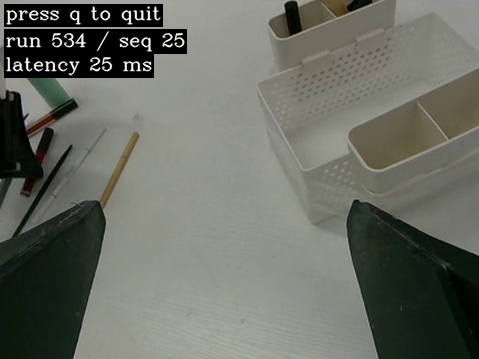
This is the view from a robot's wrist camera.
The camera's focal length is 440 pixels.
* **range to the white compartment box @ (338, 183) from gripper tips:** 25 cm
